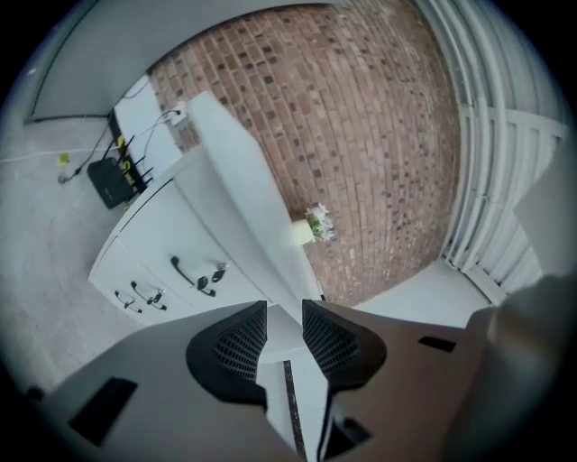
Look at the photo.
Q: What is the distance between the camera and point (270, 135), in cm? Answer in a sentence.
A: Relative to the camera, point (270, 135) sits at a depth of 60cm.
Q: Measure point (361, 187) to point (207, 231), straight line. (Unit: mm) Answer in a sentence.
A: The direct distance between point (361, 187) and point (207, 231) works out to 931mm.
